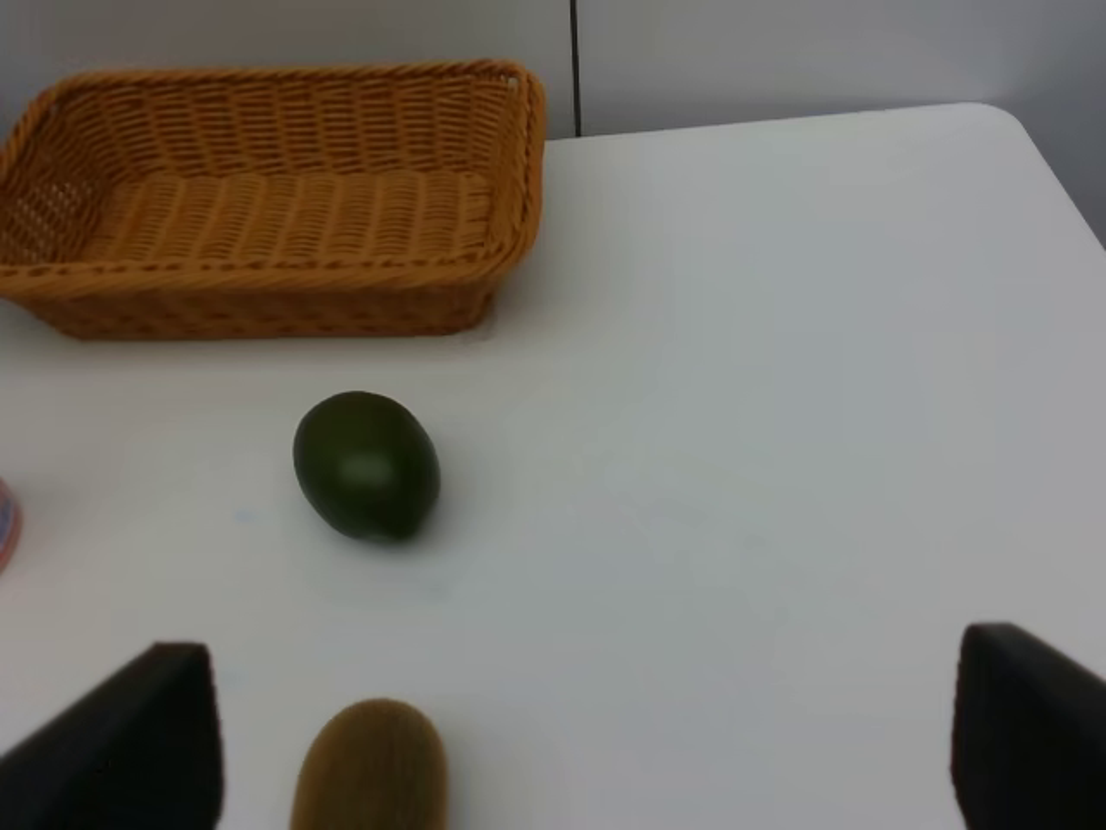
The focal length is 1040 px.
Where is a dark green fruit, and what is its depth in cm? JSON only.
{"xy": [365, 464], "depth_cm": 42.9}
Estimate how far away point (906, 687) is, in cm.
40.6
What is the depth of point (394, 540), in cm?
44.9
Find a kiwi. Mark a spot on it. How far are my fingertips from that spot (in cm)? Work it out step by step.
Where the fingertips would meet: at (590, 690), depth ≈ 12.0 cm
Kiwi: at (372, 765), depth ≈ 35.0 cm
Ahead = object depth - fingertip depth = 35.0 - 12.0 = 23.0 cm
Right of the fingertips ≈ -6.4 cm
Down from the fingertips ≈ 8.4 cm
Total distance = √(ahead² + right² + down²) = √(23.0² + (-6.4)² + 8.4²) = 25.3 cm
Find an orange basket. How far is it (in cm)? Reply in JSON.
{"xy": [261, 310], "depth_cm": 53.2}
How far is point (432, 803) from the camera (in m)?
0.34
